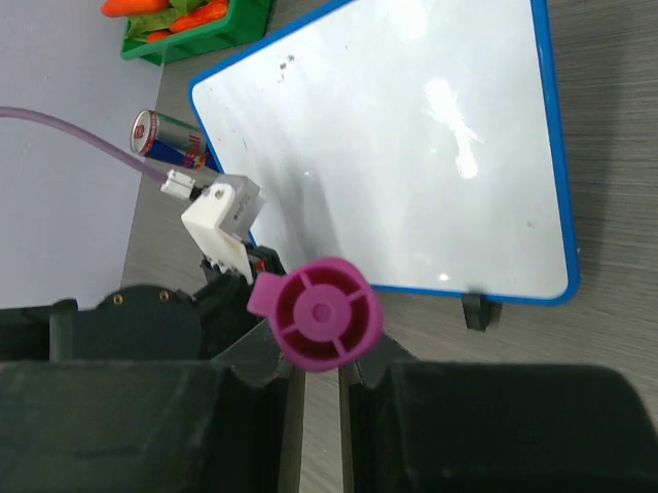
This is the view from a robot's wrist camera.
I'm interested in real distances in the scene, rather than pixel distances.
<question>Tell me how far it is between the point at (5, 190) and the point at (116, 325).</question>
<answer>64.8 centimetres.</answer>
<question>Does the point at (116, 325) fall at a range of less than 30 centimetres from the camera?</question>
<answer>Yes.</answer>
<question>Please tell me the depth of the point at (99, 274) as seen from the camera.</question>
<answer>78.7 centimetres.</answer>
